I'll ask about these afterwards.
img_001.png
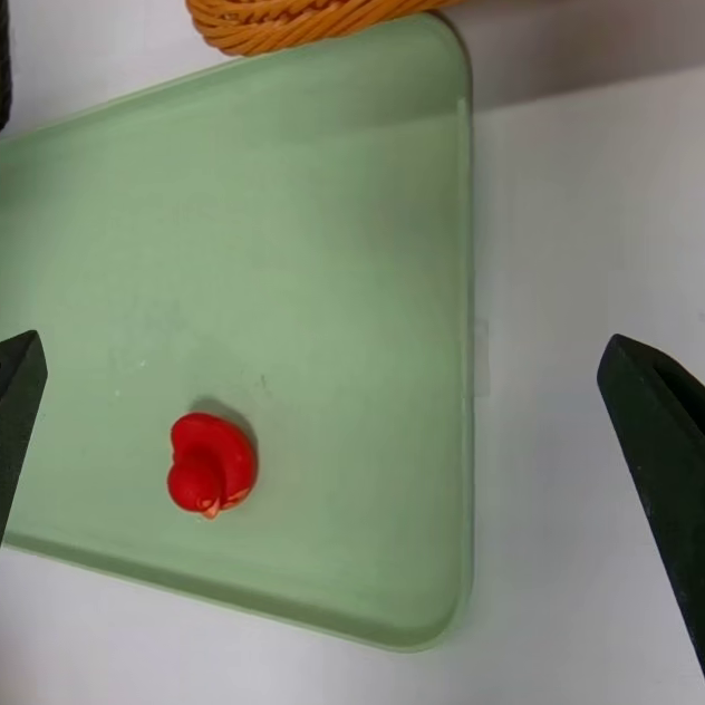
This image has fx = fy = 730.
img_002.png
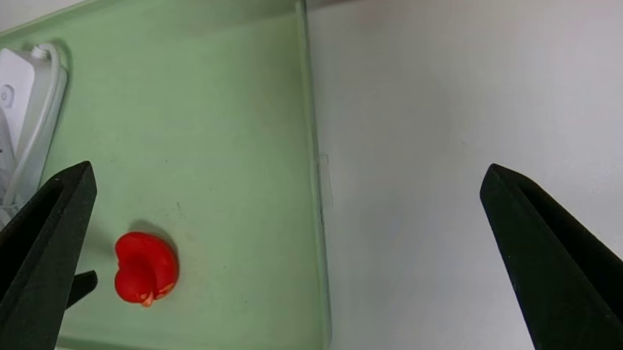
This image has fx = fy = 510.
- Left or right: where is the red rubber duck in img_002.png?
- Left.
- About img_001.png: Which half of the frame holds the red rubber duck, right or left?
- Left.
